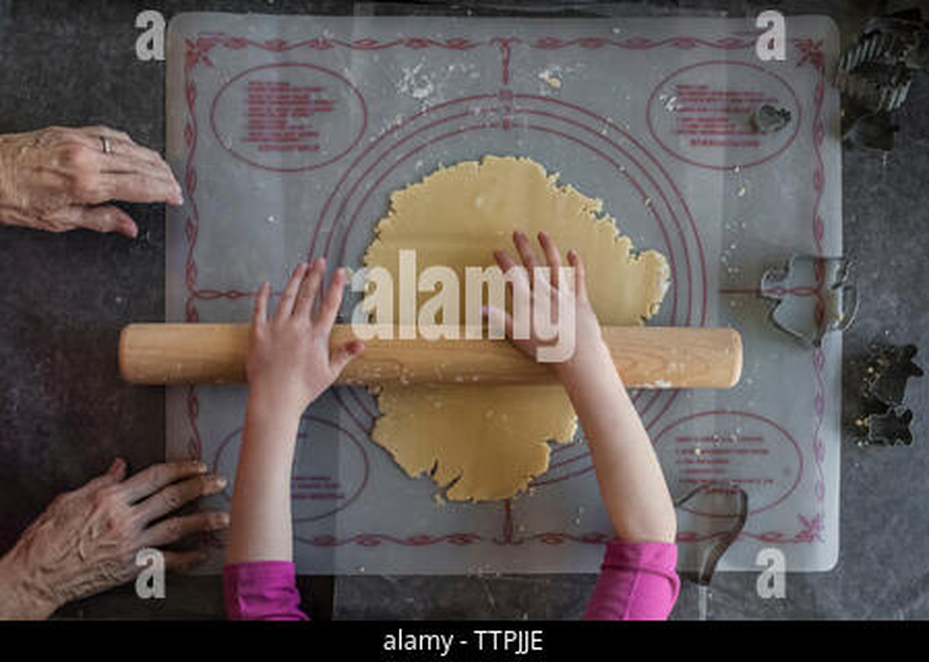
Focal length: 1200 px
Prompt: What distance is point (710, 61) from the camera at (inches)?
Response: 35.9

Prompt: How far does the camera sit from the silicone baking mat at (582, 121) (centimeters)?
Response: 91.3

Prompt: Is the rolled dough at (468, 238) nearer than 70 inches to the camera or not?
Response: Yes.

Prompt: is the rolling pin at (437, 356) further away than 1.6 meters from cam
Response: No.

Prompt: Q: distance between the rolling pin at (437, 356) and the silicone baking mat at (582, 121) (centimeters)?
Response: 21.8

